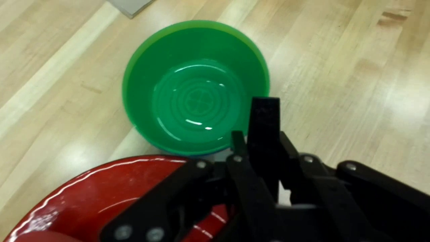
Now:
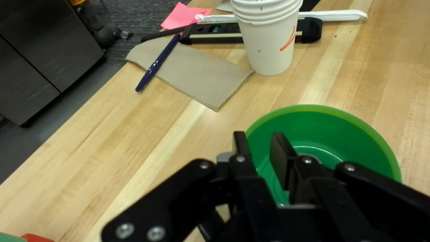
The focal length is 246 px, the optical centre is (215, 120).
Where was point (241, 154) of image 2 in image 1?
on the gripper
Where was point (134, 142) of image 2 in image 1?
[33, 41]
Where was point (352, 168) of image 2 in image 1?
on the gripper
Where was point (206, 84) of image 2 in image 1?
out of view
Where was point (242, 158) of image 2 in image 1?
on the gripper
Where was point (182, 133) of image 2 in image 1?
[90, 39]
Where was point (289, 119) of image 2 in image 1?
[193, 34]
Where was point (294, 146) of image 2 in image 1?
[198, 64]
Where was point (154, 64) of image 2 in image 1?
out of view
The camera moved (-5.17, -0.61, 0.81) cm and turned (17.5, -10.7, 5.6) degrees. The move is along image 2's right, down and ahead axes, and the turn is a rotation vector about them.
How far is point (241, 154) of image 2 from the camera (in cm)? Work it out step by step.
Match in image 1: it moves with the camera, so can't triangulate
Estimated depth ≈ 13.1 cm
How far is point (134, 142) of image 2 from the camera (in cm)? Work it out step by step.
Match in image 1: (33, 41)
Lens distortion: small
With the camera's turn undone = (33, 41) rotated by (-17.5, 10.7, -5.6) degrees = (99, 136)
Shift in x = 99 - 134 = -35 px
Pixels from centre = 99 - 215 = -116 px
Depth = (focal length × move right - pixels from centre × move ahead) / shift = (246 × (-5.17) - (-116) × 0.81) / (-35) = (-1271.82 - (-93.96)) / (-35) = -1177.86 / (-35) = 33.7 cm
